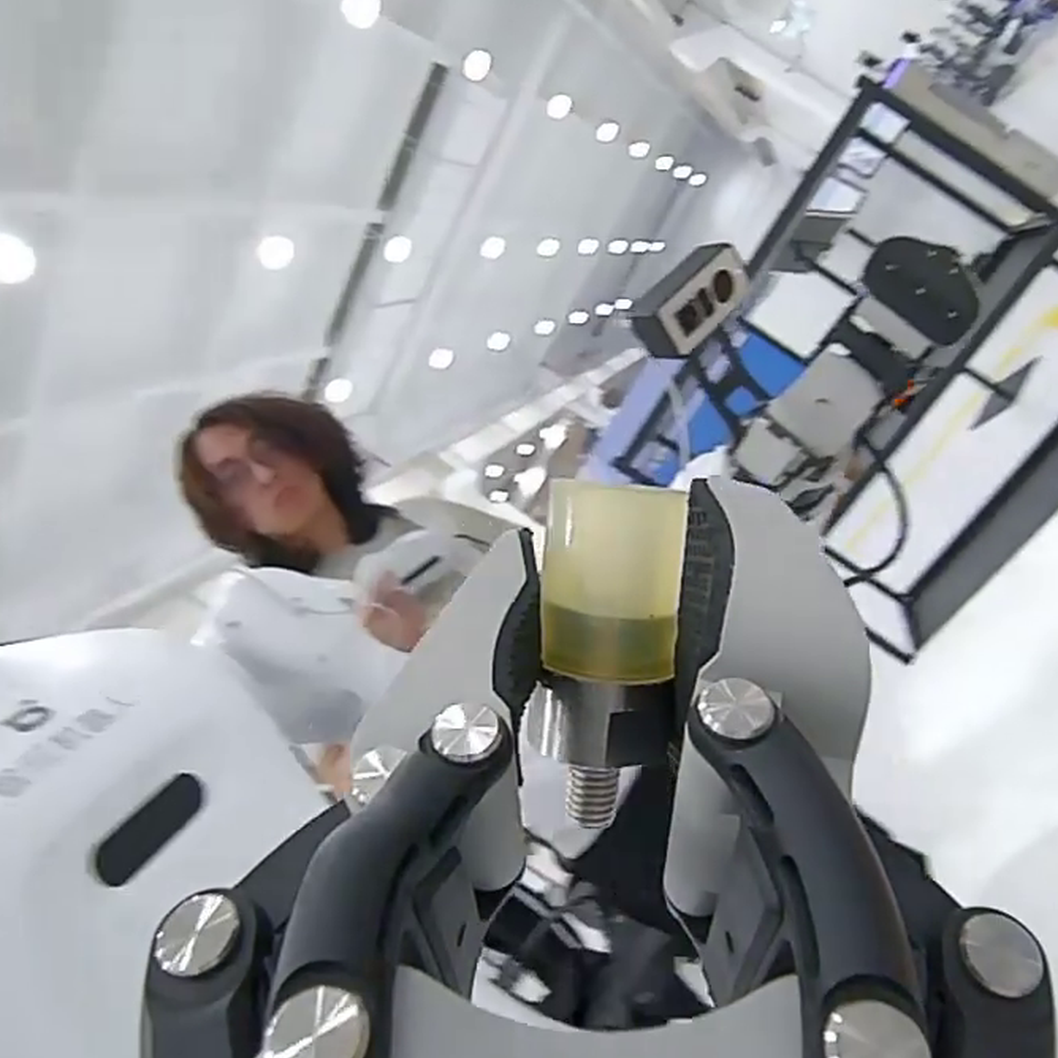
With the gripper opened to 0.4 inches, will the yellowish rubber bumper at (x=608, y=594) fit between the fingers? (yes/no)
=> No
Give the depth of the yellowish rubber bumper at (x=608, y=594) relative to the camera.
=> Approximately 4.5 inches
